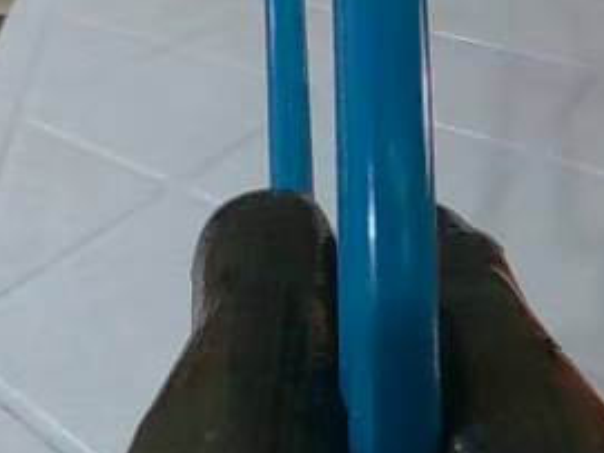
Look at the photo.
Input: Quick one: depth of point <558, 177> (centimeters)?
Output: 34.0 centimetres
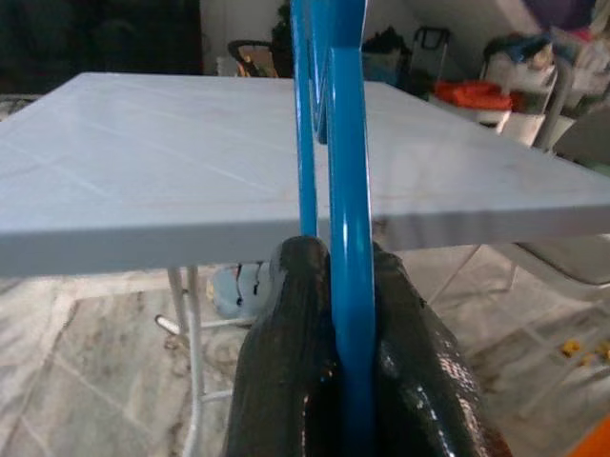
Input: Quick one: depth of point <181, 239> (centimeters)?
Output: 29.7 centimetres
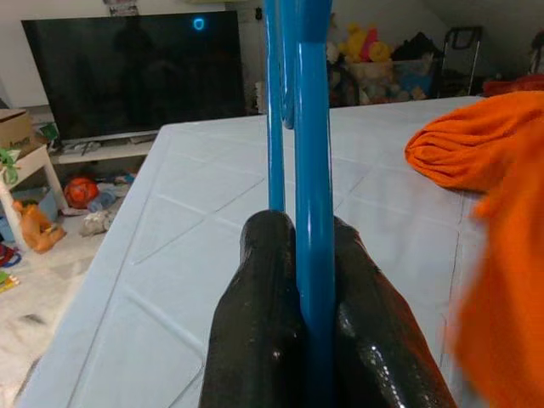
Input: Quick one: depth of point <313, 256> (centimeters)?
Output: 6.2 centimetres
